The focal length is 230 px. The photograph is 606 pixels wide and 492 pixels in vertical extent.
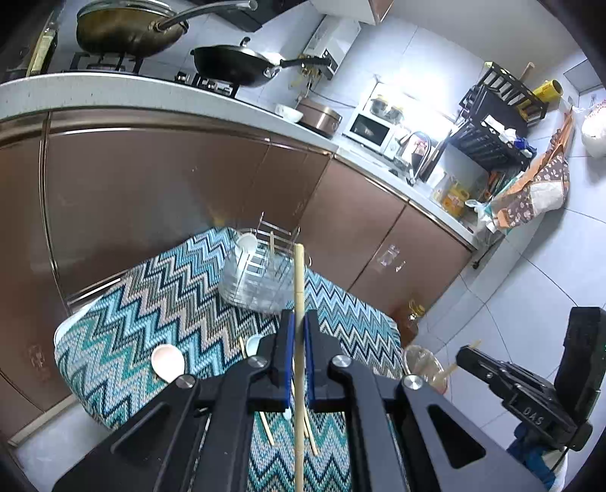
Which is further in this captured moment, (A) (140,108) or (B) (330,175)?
(B) (330,175)

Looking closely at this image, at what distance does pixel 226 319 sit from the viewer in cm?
39.9

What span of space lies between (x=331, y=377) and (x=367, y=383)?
1.4 centimetres

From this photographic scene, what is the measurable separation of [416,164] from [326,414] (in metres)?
1.59

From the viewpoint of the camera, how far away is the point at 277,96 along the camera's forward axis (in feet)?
4.12

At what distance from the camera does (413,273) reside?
3.716 ft

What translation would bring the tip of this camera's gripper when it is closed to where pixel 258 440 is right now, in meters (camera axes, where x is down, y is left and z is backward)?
(0.220, 0.057, -0.108)

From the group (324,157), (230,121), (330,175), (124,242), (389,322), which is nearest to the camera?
(124,242)

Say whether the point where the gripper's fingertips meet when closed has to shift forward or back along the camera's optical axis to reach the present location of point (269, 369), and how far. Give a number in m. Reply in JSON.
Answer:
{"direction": "back", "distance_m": 0.054}

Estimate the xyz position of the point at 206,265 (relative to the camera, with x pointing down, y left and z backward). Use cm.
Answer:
(2.4, 20.9, -49.1)

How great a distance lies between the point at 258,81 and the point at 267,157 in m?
0.30

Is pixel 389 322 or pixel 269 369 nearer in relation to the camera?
pixel 269 369

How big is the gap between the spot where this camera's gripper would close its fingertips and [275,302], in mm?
319

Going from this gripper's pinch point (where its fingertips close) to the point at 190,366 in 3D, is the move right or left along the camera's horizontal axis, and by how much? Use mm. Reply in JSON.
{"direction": "left", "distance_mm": 163}

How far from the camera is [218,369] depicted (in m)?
0.31

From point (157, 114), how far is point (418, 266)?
1.23 meters

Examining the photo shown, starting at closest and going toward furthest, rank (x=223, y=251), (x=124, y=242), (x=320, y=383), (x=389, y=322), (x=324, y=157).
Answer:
(x=320, y=383), (x=124, y=242), (x=223, y=251), (x=389, y=322), (x=324, y=157)

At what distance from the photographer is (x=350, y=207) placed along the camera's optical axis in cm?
117.7

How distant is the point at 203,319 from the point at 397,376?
425mm

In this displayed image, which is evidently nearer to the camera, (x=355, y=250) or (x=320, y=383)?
(x=320, y=383)

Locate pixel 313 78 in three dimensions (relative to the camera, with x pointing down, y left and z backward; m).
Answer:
(-1.333, -0.103, -1.384)

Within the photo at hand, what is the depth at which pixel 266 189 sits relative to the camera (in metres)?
0.77

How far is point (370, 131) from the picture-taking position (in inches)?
57.44

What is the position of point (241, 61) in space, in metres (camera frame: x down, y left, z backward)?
(-0.590, 0.177, -0.509)

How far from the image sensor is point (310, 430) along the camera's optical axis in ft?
0.91

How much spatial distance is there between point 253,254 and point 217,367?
0.21 metres

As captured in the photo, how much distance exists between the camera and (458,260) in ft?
3.31
